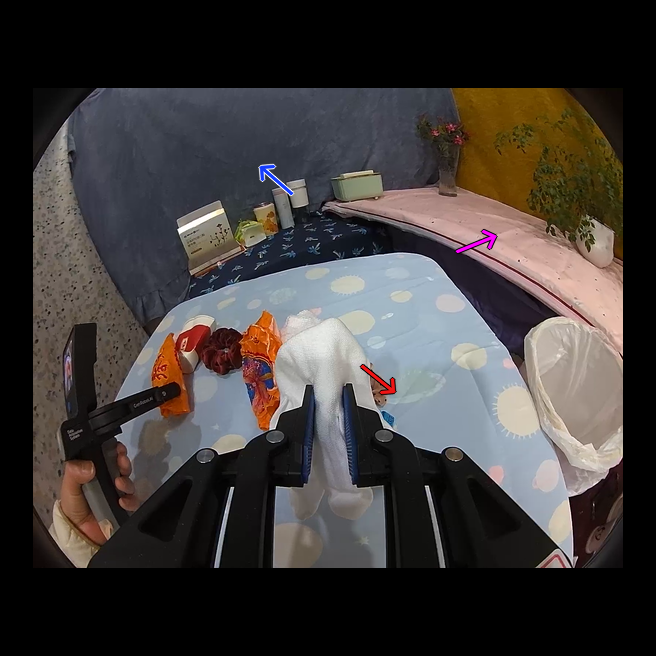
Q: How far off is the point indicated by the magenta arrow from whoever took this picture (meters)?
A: 0.414
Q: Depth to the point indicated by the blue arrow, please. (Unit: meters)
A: 0.721
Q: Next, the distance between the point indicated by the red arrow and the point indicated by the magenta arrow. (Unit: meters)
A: 0.490
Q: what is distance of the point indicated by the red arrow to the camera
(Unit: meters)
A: 0.230
